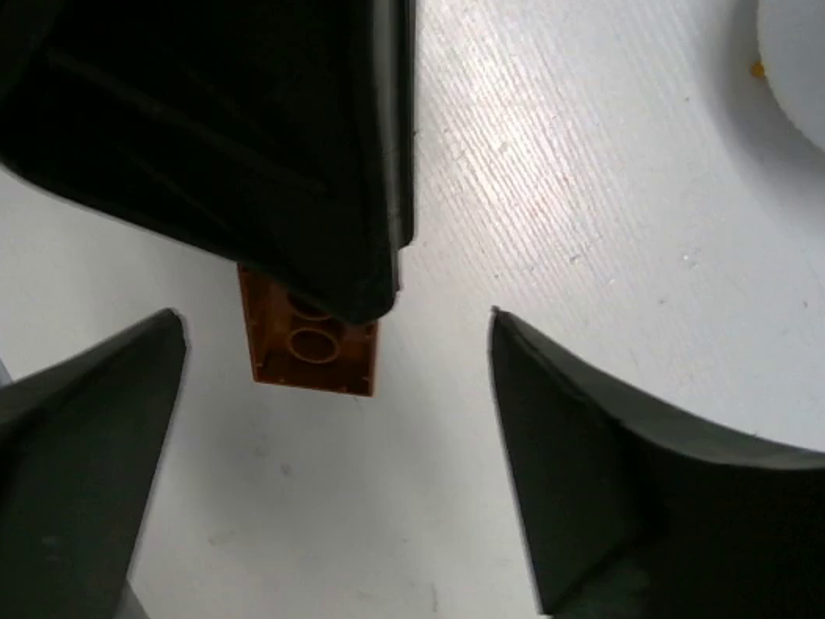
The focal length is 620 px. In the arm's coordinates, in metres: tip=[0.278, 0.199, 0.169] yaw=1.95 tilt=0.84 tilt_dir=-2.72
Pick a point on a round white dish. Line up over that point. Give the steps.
Round white dish: pixel (821, 28)
Where the gripper would land: (363, 275)
Error right in the picture ≈ 0.171 m
Error up in the picture ≈ 0.099 m
Picture right, in the arm's axes = (cos(yaw), sin(yaw)) = (cos(1.95), sin(1.95)) = (-0.370, 0.929)
Picture up, in the arm's axes = (-sin(yaw), cos(yaw)) = (-0.929, -0.370)
Move = error right × picture right + error up × picture up = 0.171 × (-0.370, 0.929) + 0.099 × (-0.929, -0.370) = (-0.155, 0.122) m
New position = tip + move = (0.278, 0.199) + (-0.155, 0.122) = (0.123, 0.321) m
Distance to move = √((-0.155)² + 0.122²) = 0.197 m
Already lined up (within 0.02 m)? 0.197 ≥ 0.02, so no
